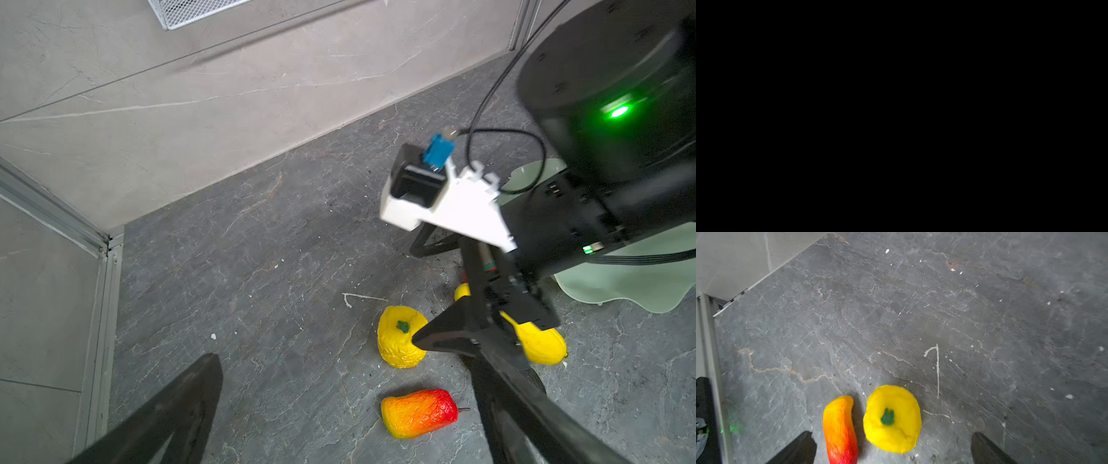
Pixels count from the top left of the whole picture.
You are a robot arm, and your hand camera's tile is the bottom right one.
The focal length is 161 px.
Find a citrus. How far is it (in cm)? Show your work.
Pixel: (893, 418)
Endpoints: (865, 412), (921, 425)
Span in pixels = √((921 - 865)² + (425 - 412)²) = 57 px
Physical span ≈ 5.9 cm
Distance = focal length · physical span / span in pixels = 161 · 5.9 / 57 = 16.7 cm
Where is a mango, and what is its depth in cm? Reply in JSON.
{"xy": [841, 434], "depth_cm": 18.8}
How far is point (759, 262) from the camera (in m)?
0.396
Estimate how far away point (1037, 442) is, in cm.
17.2
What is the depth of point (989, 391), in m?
0.196
